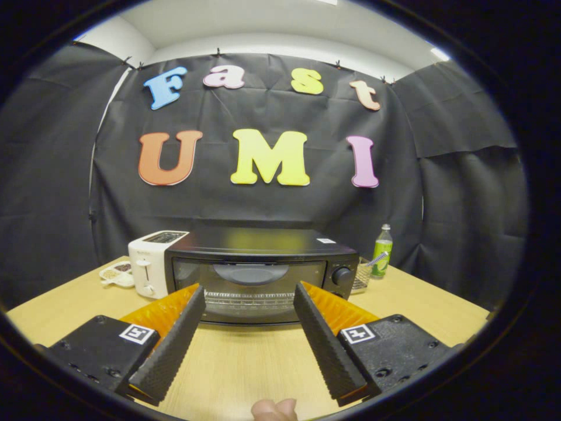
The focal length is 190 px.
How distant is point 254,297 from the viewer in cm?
28.8

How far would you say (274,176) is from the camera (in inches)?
33.79

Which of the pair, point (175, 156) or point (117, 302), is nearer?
point (117, 302)

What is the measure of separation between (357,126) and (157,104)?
3.687 ft

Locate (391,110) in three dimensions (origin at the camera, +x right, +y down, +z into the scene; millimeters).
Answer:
(800, -779, 966)

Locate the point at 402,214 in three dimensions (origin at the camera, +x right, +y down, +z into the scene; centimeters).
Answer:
(70.4, 1.5, 93.6)

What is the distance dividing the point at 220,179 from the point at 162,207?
0.29 meters

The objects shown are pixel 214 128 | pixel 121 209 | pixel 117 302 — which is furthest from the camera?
pixel 214 128

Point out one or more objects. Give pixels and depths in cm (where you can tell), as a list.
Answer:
- small divided dish (117, 273): 38.8 cm
- black toaster oven (261, 275): 28.3 cm
- white slot toaster (153, 266): 32.9 cm
- wooden table (235, 363)
- green bottle (381, 247): 57.2 cm
- wire basket (362, 277)

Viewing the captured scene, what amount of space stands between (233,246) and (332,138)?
2.836 feet

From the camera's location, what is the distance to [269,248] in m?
0.32

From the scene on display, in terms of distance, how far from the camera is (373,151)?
0.93m

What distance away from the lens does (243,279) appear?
0.914 feet

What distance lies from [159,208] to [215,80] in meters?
0.88

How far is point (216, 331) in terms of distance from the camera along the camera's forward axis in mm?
278

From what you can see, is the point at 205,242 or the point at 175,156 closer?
the point at 205,242

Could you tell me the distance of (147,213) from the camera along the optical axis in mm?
691

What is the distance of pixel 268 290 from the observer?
28.9 cm
